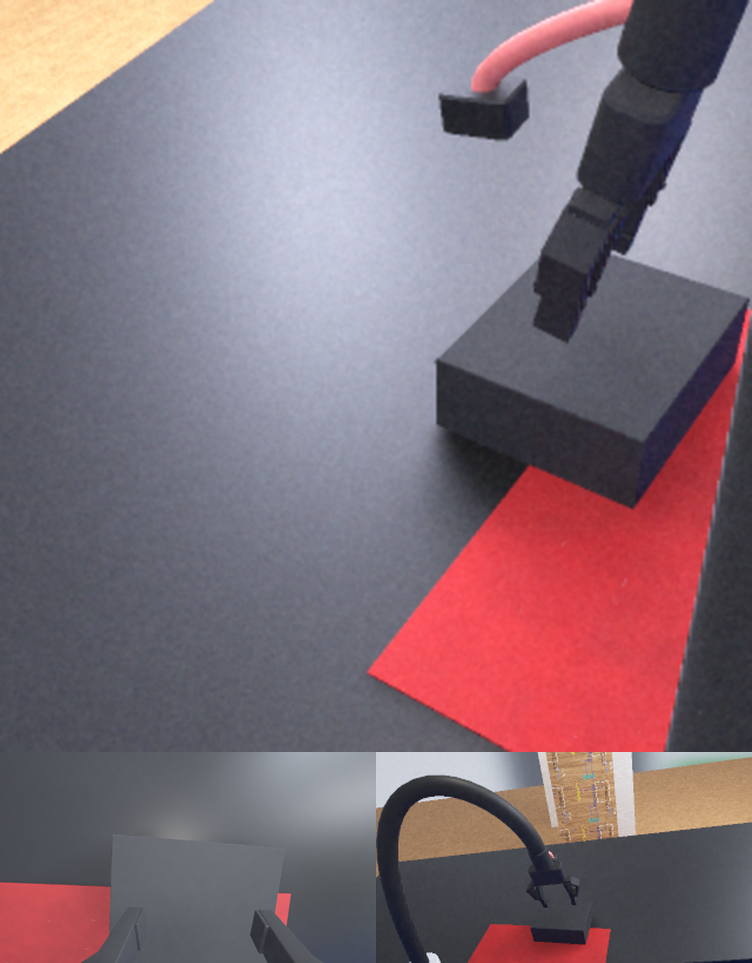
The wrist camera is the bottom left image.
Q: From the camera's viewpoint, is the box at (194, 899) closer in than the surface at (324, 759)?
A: Yep
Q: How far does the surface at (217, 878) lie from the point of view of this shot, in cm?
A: About 12.9 centimeters
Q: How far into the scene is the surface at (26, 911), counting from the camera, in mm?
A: About 170 millimeters
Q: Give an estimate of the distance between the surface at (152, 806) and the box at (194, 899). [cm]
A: About 11.7 centimeters
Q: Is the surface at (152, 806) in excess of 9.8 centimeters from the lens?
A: Yep
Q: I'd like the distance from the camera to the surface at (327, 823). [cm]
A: About 18.9 centimeters
